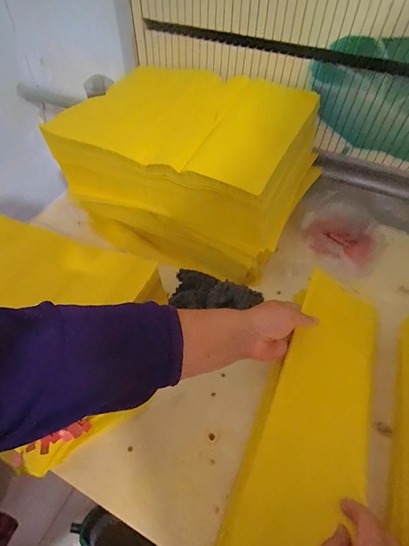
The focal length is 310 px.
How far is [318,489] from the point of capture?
32.1cm

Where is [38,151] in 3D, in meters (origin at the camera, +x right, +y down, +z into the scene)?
(-0.665, -0.485, 1.229)

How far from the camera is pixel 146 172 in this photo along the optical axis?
0.444 m

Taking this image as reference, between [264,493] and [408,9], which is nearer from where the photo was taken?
[264,493]

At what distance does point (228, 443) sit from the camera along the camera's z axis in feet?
1.256

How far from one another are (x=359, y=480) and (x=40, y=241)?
0.564 m

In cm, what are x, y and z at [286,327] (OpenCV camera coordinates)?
(9.9, 6.6, 36.9)

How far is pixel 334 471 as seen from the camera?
327 mm

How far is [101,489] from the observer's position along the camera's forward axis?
35.5 cm

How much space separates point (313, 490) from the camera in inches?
12.65

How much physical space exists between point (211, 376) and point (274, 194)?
10.66 inches

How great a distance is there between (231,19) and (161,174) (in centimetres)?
31.9

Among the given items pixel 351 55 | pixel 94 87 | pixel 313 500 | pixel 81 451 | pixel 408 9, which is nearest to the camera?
pixel 313 500

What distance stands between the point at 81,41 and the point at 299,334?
3.796 feet

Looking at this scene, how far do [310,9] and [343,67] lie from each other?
0.097 m

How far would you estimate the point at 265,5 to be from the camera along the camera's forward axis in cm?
48.9

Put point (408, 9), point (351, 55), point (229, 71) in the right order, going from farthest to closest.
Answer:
point (229, 71), point (351, 55), point (408, 9)

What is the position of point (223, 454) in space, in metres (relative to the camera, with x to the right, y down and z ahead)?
(0.023, 0.224, 0.376)

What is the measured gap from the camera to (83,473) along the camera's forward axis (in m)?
0.361

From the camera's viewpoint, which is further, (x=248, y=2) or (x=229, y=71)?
(x=229, y=71)

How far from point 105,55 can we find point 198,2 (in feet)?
2.308

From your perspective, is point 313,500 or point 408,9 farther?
point 408,9

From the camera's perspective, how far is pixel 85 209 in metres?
0.621
